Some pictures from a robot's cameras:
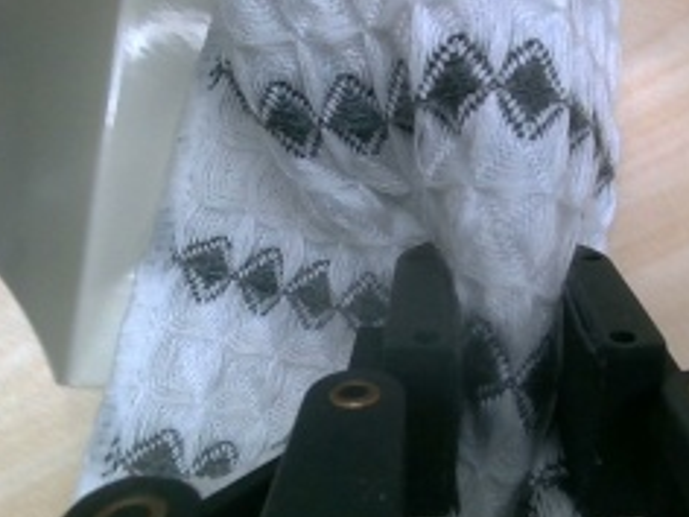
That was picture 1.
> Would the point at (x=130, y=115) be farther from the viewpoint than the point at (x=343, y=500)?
yep
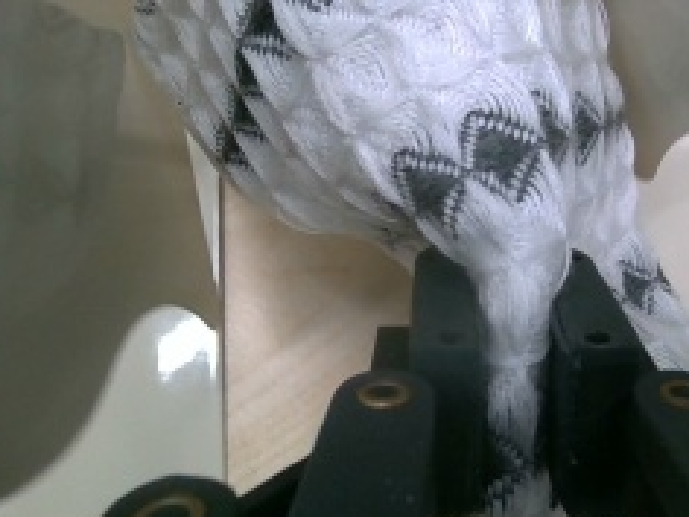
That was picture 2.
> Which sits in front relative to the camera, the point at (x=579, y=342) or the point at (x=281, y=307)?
the point at (x=579, y=342)
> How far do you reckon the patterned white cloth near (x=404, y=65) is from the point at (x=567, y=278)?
about 36mm
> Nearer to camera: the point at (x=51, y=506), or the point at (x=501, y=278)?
the point at (x=501, y=278)
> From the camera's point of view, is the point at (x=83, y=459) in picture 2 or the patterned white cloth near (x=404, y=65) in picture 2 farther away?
the point at (x=83, y=459) in picture 2
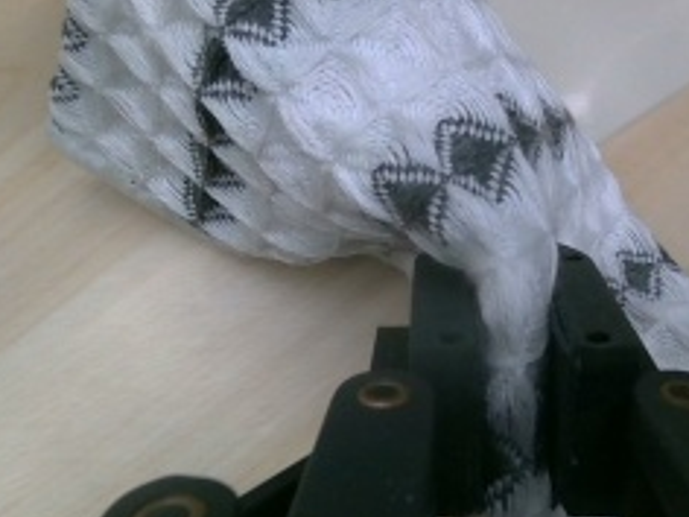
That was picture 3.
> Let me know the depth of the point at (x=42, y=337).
about 137mm
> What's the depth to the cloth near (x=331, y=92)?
about 77mm
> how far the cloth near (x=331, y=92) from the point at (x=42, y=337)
about 91mm
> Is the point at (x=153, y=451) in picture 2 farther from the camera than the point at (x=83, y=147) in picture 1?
yep
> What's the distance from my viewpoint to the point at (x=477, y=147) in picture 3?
about 73mm
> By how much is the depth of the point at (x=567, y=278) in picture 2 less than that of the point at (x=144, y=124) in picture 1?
43mm
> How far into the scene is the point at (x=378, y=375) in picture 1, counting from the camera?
about 73mm
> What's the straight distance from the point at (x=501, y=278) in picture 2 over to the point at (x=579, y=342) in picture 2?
about 13mm
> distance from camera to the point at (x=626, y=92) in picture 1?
about 125mm
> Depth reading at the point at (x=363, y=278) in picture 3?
about 137mm
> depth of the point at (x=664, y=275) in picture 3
about 95mm
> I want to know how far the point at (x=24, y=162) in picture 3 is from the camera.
about 144mm
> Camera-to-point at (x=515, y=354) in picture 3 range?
about 78mm
